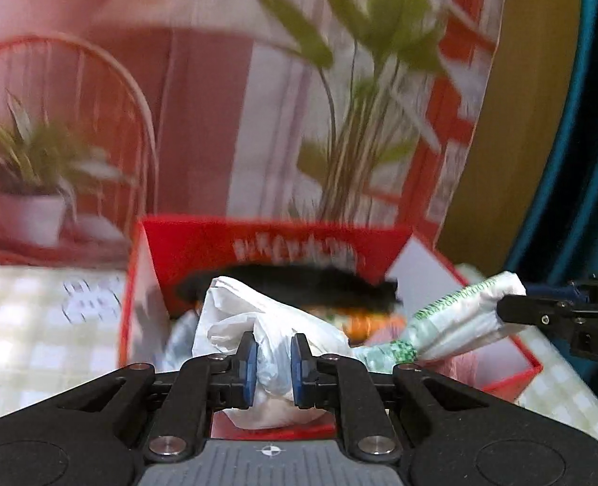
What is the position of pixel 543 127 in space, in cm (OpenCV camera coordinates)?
(51.5, -24.1, 56.4)

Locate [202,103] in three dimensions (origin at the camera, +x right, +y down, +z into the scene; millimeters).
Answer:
(-127, -190, 432)

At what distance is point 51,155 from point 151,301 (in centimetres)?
32.3

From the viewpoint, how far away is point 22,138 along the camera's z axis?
0.375 metres

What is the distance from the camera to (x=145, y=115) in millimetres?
420

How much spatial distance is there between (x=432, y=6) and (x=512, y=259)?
23.20 inches

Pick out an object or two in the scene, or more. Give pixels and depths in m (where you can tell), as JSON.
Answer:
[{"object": "open red box", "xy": [279, 240], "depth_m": 0.354}, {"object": "white plastic bag", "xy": [231, 306]}]

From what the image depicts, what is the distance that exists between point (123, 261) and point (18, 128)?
284mm

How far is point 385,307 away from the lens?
33.0 centimetres

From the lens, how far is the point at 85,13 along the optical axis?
1.034ft

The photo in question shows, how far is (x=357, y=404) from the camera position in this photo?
73mm

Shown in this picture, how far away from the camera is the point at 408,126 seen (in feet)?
1.661

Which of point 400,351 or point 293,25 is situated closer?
point 400,351

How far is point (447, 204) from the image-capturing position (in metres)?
0.601

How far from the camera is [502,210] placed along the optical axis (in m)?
0.663

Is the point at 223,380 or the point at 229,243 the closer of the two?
the point at 223,380

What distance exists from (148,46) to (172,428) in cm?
45.9

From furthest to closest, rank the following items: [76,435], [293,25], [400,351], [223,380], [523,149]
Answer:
[523,149] → [293,25] → [400,351] → [223,380] → [76,435]
